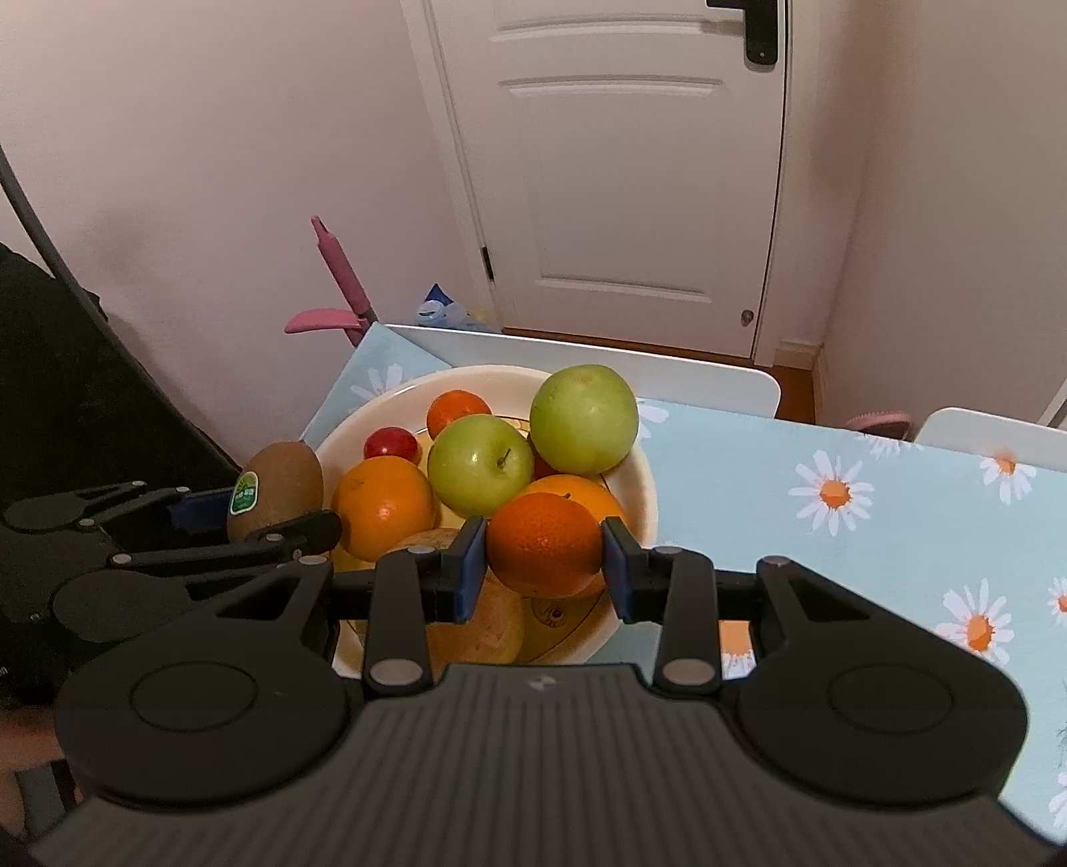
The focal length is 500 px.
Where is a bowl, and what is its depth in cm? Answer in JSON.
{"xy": [565, 630], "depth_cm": 22.3}
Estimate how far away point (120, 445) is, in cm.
37.8
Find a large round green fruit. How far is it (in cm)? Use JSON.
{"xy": [583, 411], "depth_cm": 22.3}
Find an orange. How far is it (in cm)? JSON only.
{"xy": [542, 540], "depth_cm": 12.6}
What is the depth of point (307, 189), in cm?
78.0
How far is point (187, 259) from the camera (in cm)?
57.5
